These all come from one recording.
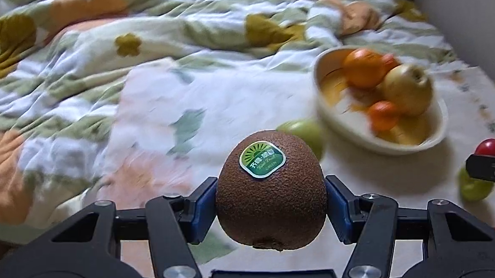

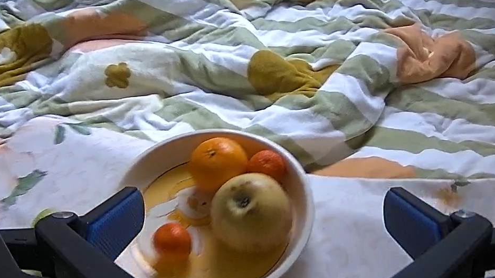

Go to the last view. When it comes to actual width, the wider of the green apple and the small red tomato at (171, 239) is the green apple.
